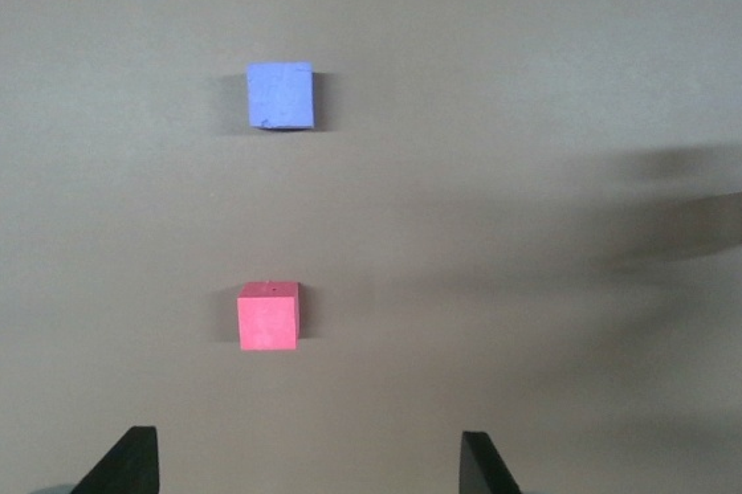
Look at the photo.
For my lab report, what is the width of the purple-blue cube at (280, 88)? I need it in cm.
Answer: Approximately 5.9 centimeters.
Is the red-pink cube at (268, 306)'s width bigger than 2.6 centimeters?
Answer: yep
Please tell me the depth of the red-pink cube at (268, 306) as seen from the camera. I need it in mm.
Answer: 539 millimeters, roughly.
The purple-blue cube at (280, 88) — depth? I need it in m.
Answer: 0.490 meters or so.
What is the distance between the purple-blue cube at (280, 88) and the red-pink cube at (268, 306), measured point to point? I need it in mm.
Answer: The distance is about 219 millimeters.
